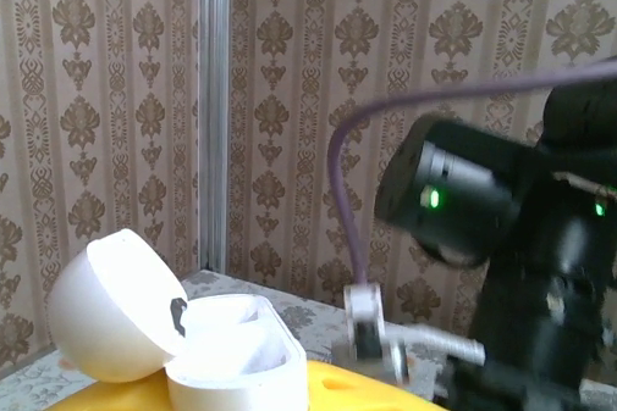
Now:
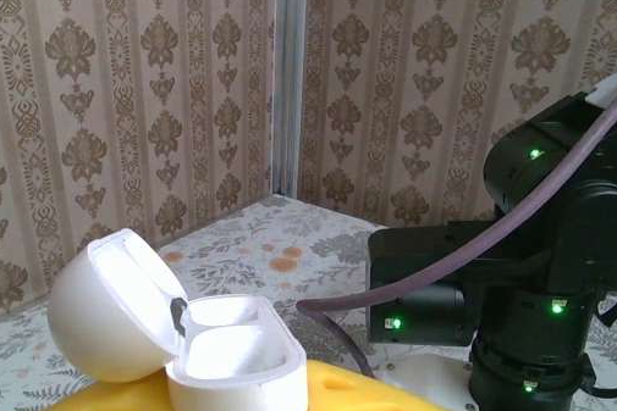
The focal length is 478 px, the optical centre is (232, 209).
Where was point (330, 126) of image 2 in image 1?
[255, 200]
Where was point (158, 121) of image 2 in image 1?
[79, 202]
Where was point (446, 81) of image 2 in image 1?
[363, 158]
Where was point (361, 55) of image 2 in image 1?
[282, 133]
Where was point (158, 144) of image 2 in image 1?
[79, 225]
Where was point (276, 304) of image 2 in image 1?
hidden
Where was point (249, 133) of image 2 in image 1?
[175, 209]
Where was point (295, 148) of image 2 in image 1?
[222, 222]
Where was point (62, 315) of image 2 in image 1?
on the gripper
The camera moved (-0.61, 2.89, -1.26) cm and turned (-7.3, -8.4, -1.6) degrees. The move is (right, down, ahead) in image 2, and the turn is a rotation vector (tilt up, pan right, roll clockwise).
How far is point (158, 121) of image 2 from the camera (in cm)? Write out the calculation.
Same point in image 1: (79, 202)
Lens distortion: small
Without the rotation = (79, 202) rotated by (7.3, 8.4, 1.6) degrees = (153, 139)
Disparity in y = 139 - 121 = 18 px
Pixels from centre = 139 - 209 = -70 px
Depth = (focal length * move down - pixels from centre * move ahead) / disparity = (478 * 2.89 - (-70) * (-1.26)) / 18 = (1381.42 - 88.2) / 18 = 1293.22 / 18 = 71.8 cm
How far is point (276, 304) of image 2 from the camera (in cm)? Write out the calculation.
Same point in image 1: hidden, so can't triangulate
Depth ~ 59.2 cm
